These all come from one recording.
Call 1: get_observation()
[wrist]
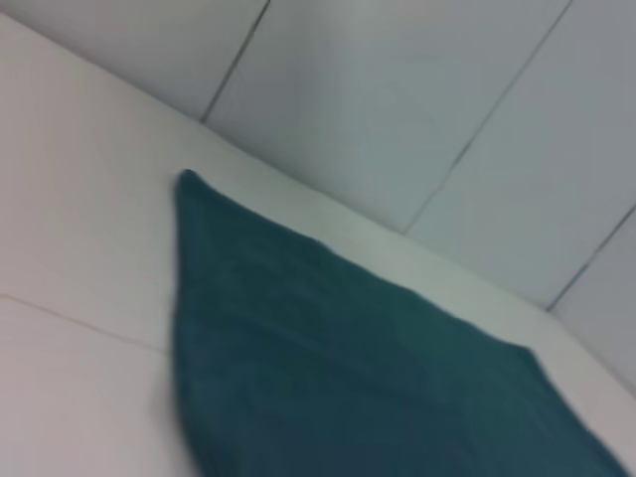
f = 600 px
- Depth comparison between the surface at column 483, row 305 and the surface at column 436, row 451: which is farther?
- the surface at column 483, row 305
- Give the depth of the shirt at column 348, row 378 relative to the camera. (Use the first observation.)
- 46.8 cm
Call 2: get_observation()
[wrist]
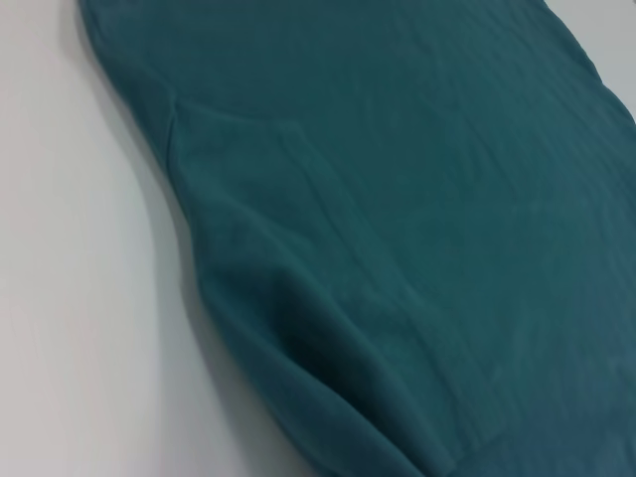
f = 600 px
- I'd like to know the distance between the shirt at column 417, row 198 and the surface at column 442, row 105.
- 11.2 cm
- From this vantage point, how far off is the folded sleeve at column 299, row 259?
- 27.7 cm
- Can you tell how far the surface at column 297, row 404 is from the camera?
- 23.2 cm
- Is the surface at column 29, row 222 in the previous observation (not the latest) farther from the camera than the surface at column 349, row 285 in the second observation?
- yes
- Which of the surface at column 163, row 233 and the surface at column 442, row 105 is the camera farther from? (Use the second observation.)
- the surface at column 442, row 105
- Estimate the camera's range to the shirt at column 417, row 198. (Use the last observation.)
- 35.7 cm
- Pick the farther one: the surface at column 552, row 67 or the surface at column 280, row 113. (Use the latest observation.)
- the surface at column 552, row 67
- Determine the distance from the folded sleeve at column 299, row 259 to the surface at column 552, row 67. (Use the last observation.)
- 42.1 cm
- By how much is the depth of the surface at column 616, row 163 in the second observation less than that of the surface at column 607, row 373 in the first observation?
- 53.5 cm
